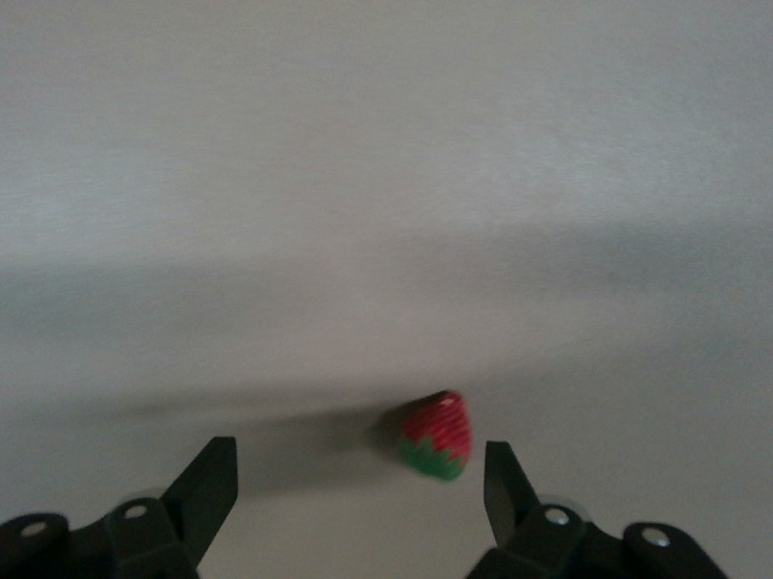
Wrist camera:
Give your best guess for how wide the strawberry is. A rough figure will do.
3 cm.
